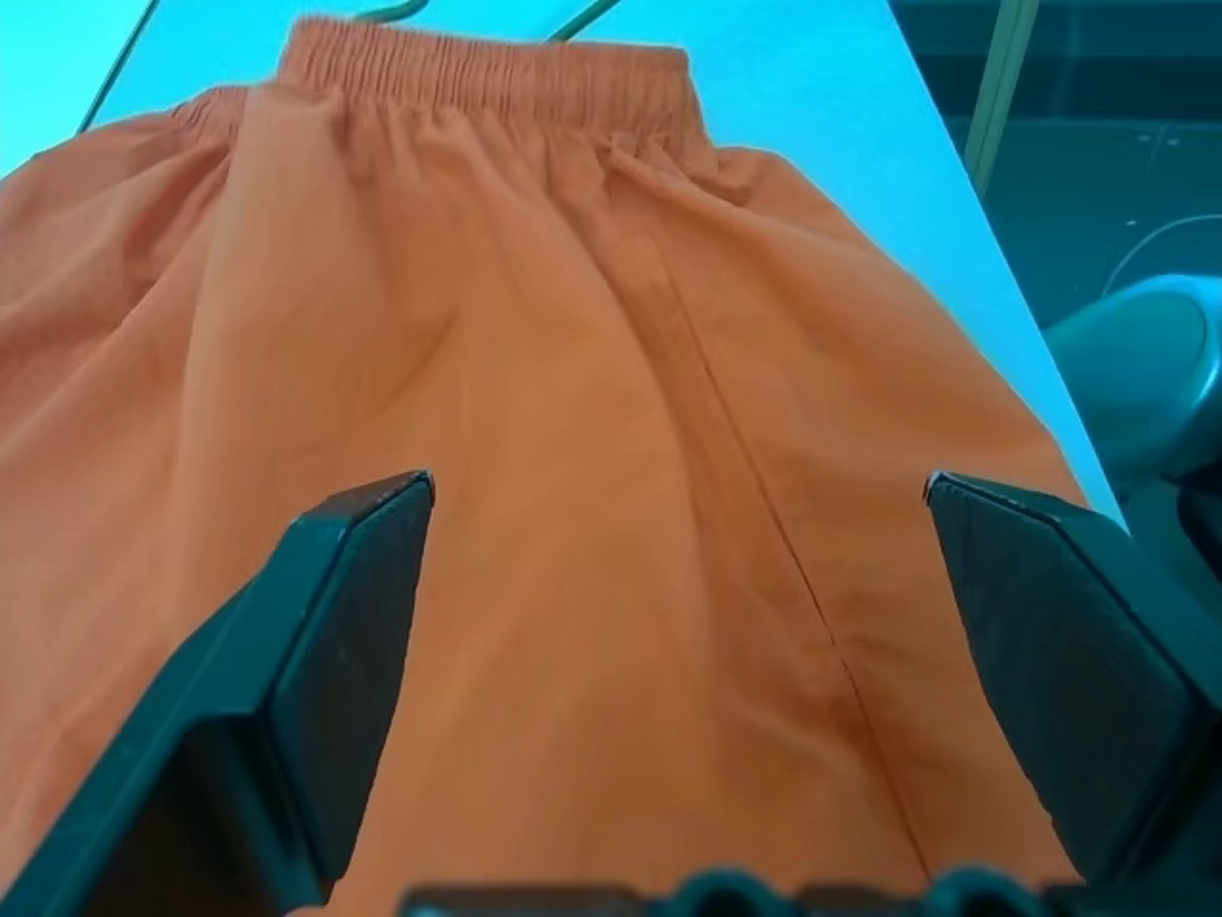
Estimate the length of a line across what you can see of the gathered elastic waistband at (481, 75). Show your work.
Real size ≈ 12.9 cm
Opposite edges: (282, 58), (695, 95)
Apparent size = sqrt((695 - 282)^2 + (95 - 58)^2) = 415 px
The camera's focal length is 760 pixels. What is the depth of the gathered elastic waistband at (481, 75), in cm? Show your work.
Depth = focal length * real size / apparent size = 760 * 12.9 / 415 = 23.6 cm
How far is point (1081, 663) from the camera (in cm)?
7.3
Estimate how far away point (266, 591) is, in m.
0.069
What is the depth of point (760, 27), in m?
0.318
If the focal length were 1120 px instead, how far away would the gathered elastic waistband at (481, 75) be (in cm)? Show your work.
Depth = focal length * real size / apparent size = 1120 * 12.9 / 415 = 34.8 cm
